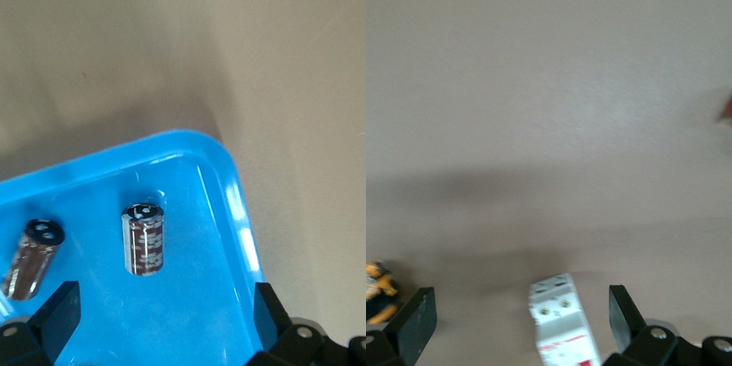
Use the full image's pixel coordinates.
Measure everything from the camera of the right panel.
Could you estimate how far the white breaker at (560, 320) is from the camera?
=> 224 mm
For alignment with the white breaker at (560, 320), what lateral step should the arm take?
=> 26 mm right
